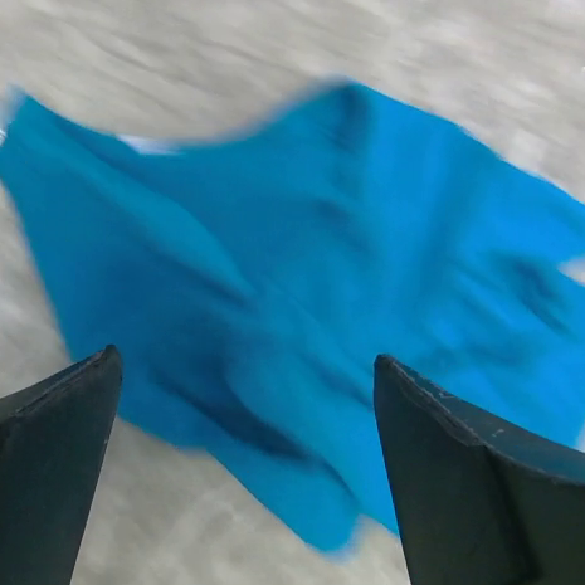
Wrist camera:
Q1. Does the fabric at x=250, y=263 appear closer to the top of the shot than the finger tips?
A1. Yes.

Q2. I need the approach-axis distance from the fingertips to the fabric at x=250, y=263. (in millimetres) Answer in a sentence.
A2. Moving straight along its axis, the tool tip reaches the level of the fabric at x=250, y=263 after 105 millimetres.

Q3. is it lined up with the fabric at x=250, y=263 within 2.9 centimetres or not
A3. No

